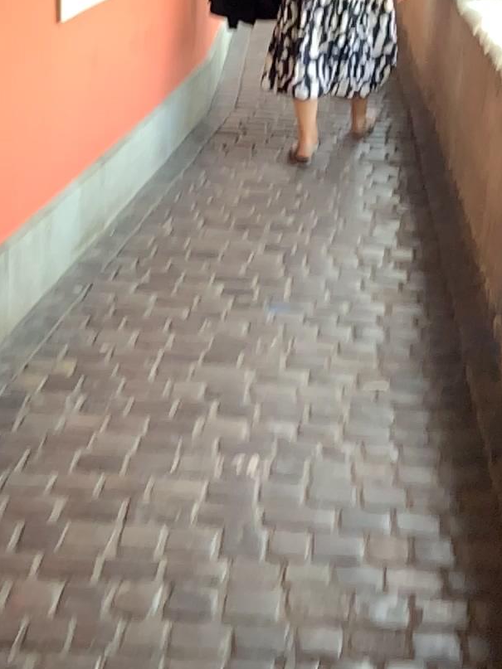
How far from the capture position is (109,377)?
3309 mm

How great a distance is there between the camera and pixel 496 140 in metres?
3.76

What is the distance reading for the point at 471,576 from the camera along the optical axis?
2.56 m

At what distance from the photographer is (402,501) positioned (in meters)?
2.80

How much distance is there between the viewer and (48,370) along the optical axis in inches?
131

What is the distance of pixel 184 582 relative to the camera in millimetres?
2512

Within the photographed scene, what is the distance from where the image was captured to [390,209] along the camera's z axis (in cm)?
461

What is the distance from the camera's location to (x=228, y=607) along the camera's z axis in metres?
2.44
